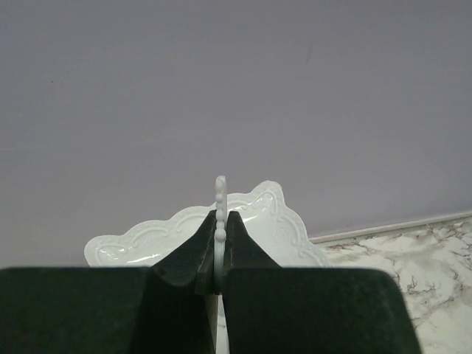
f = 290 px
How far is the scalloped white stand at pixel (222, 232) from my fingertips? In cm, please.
3.9 centimeters

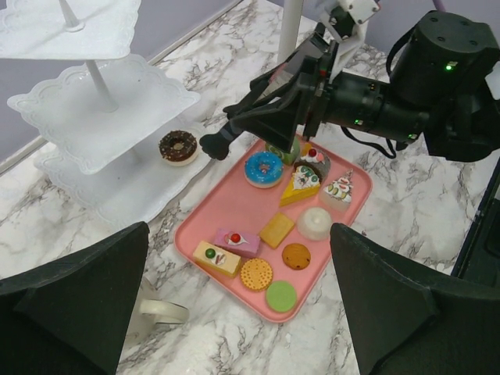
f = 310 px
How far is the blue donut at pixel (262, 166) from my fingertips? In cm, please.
38.2 centimeters

